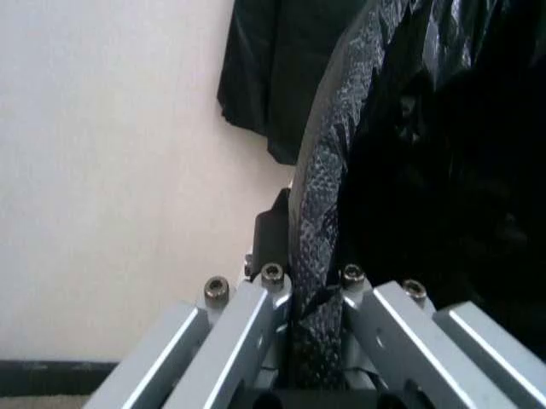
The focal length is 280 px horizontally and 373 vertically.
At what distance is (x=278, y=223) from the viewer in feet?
0.379

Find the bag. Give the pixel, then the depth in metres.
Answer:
(320,221), 0.089 metres

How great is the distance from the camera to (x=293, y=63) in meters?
0.336

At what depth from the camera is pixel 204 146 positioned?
391 millimetres

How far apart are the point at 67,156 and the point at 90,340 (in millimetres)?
233

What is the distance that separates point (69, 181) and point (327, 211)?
0.395 m

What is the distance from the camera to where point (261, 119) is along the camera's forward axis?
1.204ft

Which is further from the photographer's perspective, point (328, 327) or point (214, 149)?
point (214, 149)

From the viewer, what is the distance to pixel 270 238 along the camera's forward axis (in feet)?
0.358

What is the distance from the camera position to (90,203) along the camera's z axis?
14.87 inches

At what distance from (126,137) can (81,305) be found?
218 millimetres

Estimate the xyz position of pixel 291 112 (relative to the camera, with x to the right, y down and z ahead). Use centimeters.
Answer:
(2.6, -9.1, 35.5)

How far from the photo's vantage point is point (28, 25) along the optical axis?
0.989 feet

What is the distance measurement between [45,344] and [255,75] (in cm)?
44.7

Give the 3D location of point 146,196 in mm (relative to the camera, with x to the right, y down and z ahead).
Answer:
(-178, -11, 393)

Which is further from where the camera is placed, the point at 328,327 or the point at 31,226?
the point at 31,226

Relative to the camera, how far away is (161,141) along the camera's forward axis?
374 millimetres
